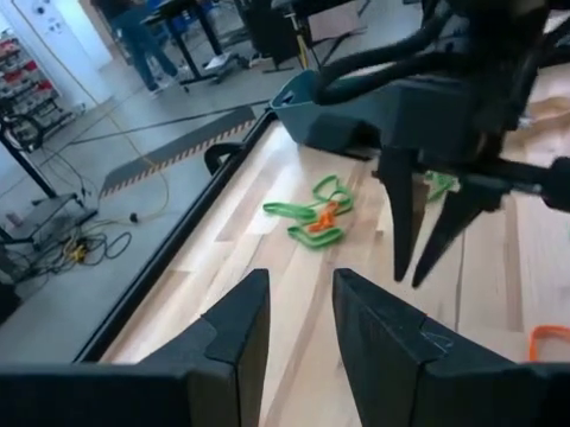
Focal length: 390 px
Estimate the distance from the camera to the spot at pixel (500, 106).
18.3 cm
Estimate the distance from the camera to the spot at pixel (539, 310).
29.3 cm
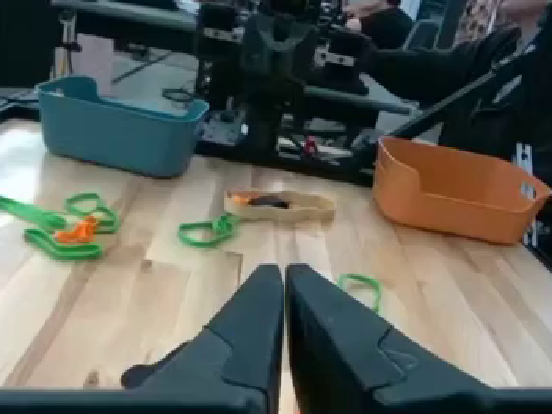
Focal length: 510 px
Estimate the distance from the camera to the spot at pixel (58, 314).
35.1 cm
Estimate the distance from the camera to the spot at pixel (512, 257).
62.8 cm
